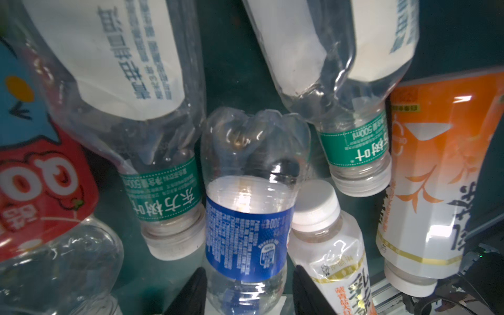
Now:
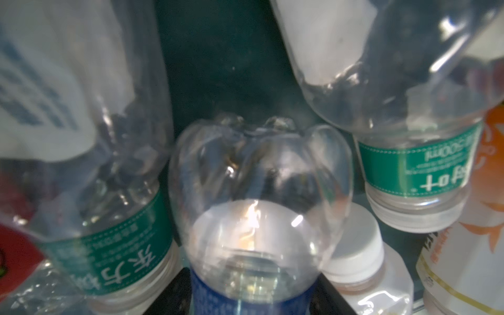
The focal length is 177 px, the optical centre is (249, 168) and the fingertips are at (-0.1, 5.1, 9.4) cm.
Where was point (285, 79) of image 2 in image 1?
[270, 90]
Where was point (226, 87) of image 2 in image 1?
[232, 93]
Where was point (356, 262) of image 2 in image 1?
[318, 214]
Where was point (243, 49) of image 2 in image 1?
[244, 70]
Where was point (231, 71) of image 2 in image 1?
[236, 83]
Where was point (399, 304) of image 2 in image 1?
[352, 248]
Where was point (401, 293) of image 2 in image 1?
[353, 239]
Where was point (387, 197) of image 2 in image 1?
[341, 172]
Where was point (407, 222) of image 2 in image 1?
[355, 188]
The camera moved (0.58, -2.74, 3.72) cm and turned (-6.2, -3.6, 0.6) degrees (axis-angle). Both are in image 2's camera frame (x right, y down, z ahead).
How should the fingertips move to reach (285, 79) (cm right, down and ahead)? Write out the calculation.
In image 1: (270, 90)
Lens distortion: small, but non-square pixels can throw off triangulation
Depth by eye ≈ 8.4 cm
Right of the camera ≈ 1.7 cm
Down from the camera ≈ -4.0 cm
From the fingertips = (right, down, depth) - fingertips = (1.7, -4.0, 8.4) - (-0.1, 5.1, 9.4) = (1.8, -9.1, -1.0) cm
If I closed now, would that point be between the fingertips? no
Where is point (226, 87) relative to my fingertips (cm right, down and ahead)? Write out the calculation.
In image 1: (232, 93)
Lens distortion: small, but non-square pixels can throw off triangulation
Depth by eye ≈ 8.2 cm
Right of the camera ≈ -1.1 cm
Down from the camera ≈ -3.5 cm
From the fingertips = (right, down, depth) - fingertips = (-1.1, -3.5, 8.2) - (-0.1, 5.1, 9.4) = (-1.0, -8.6, -1.2) cm
If I closed now, would that point be between the fingertips? no
